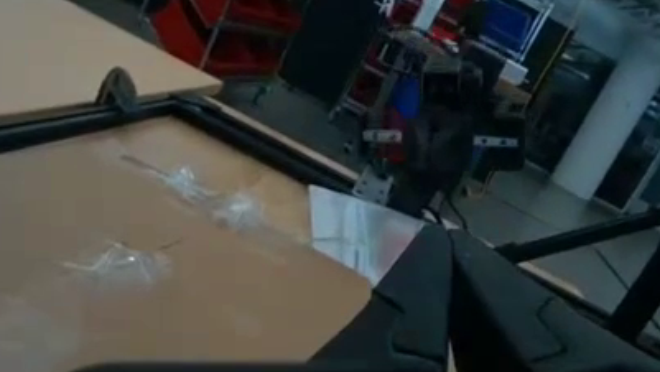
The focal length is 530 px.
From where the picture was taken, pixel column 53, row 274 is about 0.387 meters away.
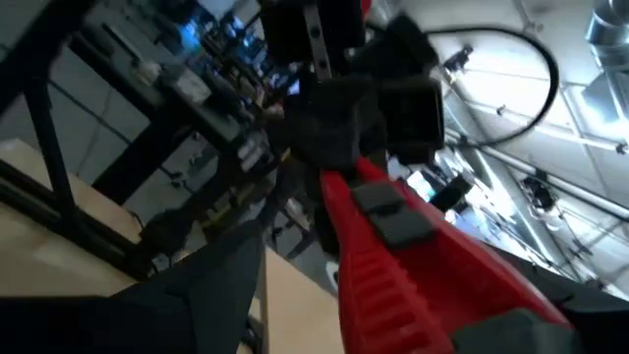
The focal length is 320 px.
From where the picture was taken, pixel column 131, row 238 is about 0.765 meters away.
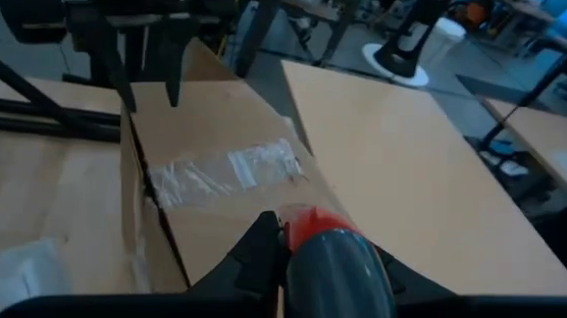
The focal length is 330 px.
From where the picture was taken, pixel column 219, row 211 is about 0.292 meters away.
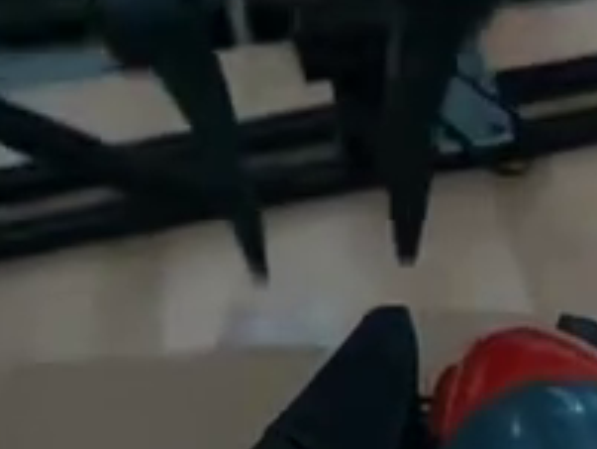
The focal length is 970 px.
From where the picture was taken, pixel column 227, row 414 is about 0.554 meters away.
